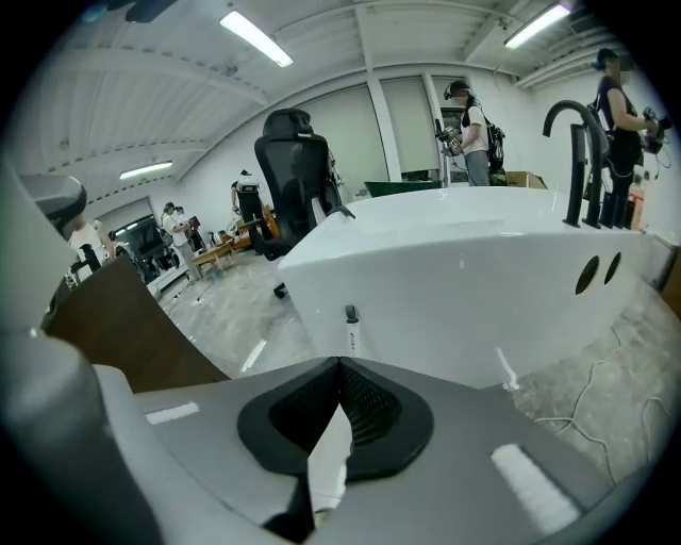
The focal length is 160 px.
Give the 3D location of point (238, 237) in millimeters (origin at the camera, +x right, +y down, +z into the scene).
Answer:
(-2211, -796, 3089)

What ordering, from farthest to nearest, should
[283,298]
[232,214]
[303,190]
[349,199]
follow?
[232,214] > [349,199] > [283,298] > [303,190]

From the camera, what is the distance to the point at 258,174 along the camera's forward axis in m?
2.837

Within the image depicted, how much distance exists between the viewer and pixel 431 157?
88.84 inches

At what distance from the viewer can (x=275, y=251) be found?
3.097 ft

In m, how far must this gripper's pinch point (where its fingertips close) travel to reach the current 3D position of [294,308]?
1.039

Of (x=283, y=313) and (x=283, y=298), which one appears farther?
(x=283, y=298)

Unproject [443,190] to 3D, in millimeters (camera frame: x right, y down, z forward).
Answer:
(518, -432, 684)

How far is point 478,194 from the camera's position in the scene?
2.039 feet

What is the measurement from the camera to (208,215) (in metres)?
3.399

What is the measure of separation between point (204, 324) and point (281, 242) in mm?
1117

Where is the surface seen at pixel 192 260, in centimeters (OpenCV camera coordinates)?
(-245.6, -23.9, 208.2)

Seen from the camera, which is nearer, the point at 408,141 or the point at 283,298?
the point at 283,298

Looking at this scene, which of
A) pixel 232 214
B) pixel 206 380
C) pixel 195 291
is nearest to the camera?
pixel 206 380

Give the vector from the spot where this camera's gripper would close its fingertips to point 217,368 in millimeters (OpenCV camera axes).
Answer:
(-512, 342, 413)

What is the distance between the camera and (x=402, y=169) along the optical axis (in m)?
2.489

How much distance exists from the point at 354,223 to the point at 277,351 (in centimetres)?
75.6

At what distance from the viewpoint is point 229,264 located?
105.16 inches

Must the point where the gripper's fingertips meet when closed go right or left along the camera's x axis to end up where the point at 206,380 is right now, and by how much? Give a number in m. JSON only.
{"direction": "left", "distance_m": 0.510}

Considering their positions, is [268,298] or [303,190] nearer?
[303,190]

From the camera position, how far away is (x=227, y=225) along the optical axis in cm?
343.5

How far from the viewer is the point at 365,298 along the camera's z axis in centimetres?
24.0

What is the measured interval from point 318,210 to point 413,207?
51.6 centimetres

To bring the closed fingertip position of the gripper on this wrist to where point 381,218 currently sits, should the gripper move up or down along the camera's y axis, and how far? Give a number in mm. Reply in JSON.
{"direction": "up", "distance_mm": 316}

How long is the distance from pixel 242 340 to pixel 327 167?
123.9 cm

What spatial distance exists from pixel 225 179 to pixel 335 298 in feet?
14.370

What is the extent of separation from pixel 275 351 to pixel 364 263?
2.646ft
